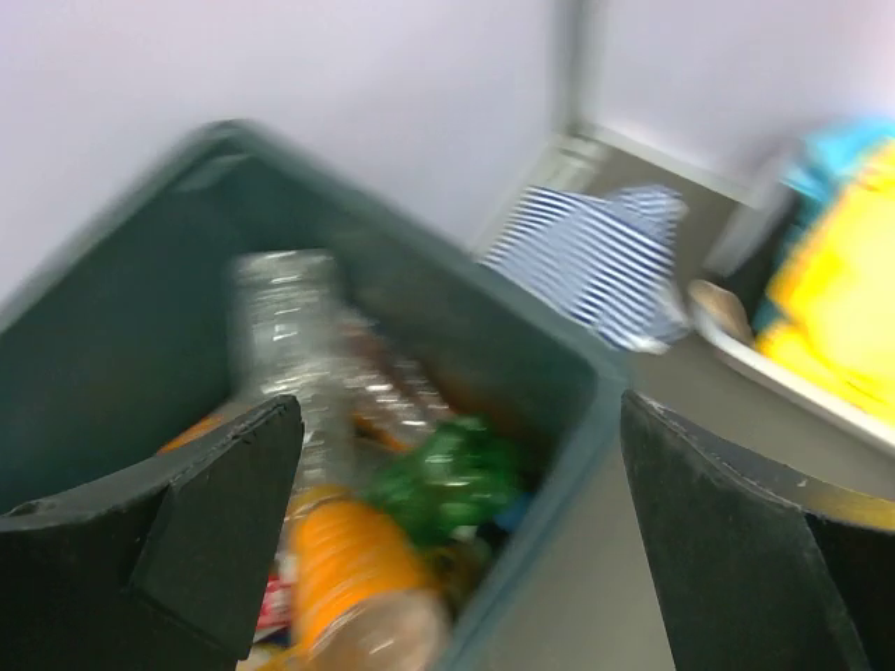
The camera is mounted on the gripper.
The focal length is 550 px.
<question>Suppose you drive the end effector forward by 4cm. Would you still come up short of the green bottle at (457, 478)? Answer yes or no.</question>
<answer>Yes.</answer>
<question>Is the gripper currently to the right of the bin at (113, 341), so that it must move left? Answer yes or no.</question>
<answer>Yes.</answer>
<question>how far in front of the tool tip is the bin at (113, 341), along the approach
Reply in plain English.</question>
<answer>The bin at (113, 341) is 11.6cm ahead.</answer>
